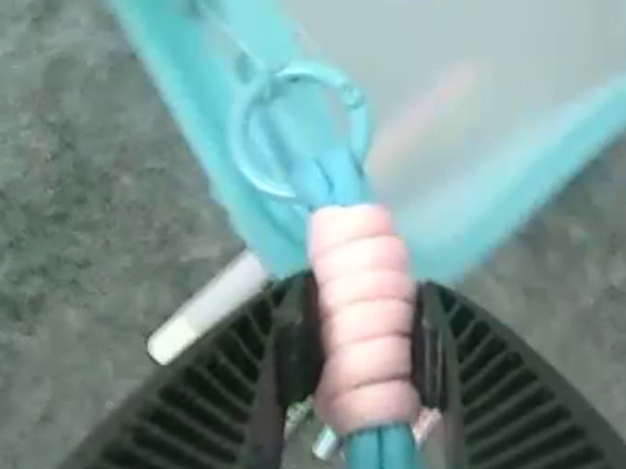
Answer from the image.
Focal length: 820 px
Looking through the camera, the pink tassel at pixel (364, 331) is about 5.0 inches away.
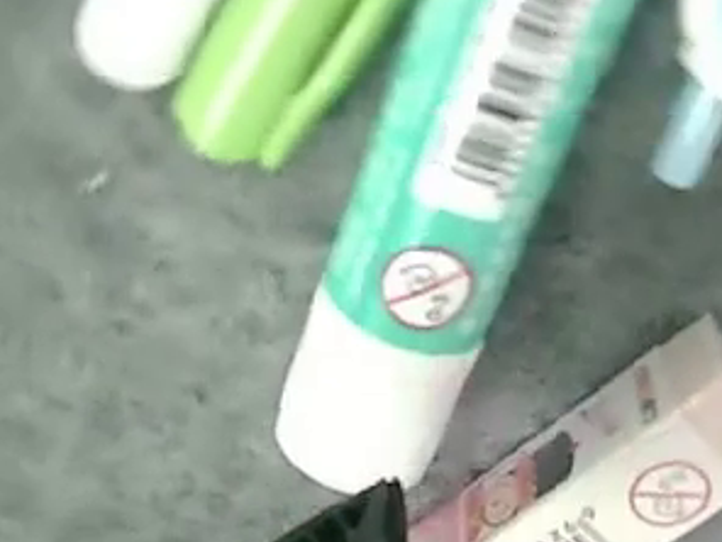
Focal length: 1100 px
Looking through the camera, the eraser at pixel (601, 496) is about 5.0 inches away.
